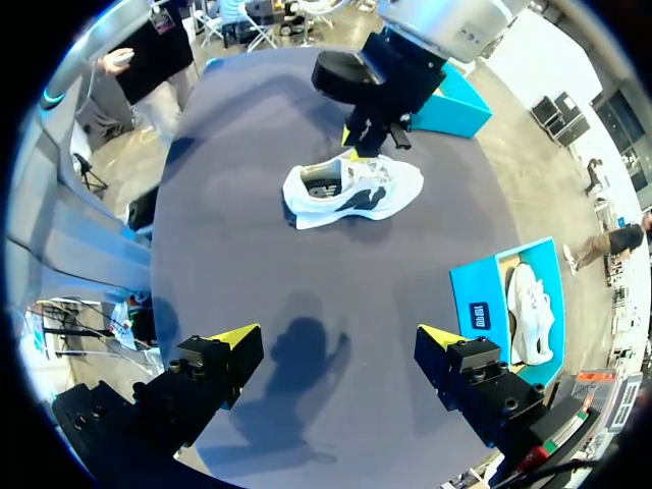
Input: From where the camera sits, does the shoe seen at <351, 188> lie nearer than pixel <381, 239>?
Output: yes
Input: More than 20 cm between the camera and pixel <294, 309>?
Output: yes
